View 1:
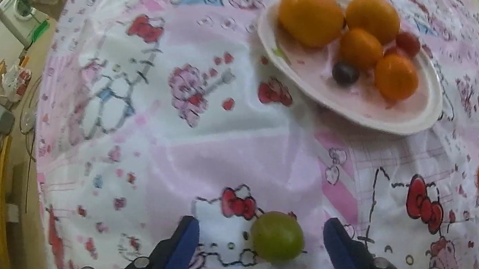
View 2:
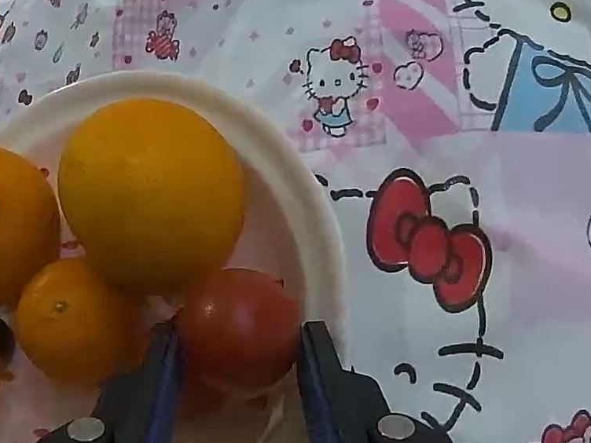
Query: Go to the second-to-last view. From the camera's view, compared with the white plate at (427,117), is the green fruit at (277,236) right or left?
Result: left
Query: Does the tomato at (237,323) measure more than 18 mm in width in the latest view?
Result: Yes.
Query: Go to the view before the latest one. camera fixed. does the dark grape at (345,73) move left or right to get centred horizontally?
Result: left
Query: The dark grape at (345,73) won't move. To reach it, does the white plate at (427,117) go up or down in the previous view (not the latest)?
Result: up
